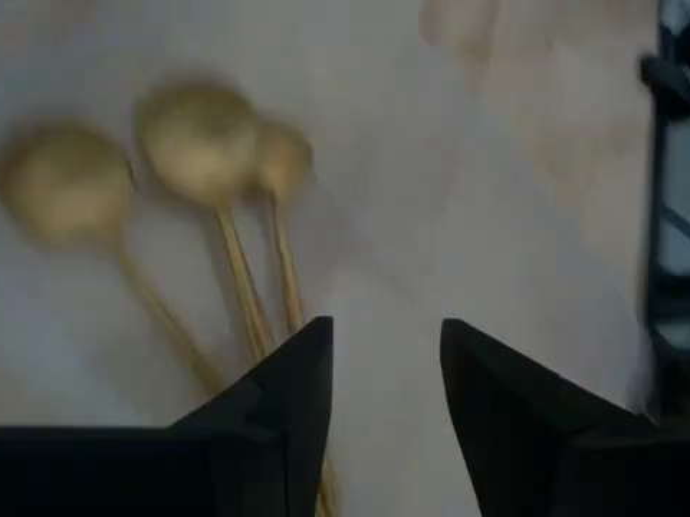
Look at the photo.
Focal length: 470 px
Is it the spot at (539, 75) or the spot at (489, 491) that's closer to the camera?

spot at (489, 491)

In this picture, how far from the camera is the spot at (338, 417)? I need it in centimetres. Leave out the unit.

18.1

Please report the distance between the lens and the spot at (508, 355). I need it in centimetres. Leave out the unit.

8.4

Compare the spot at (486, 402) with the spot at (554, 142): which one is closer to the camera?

spot at (486, 402)

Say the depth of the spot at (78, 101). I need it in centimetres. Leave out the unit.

17.0

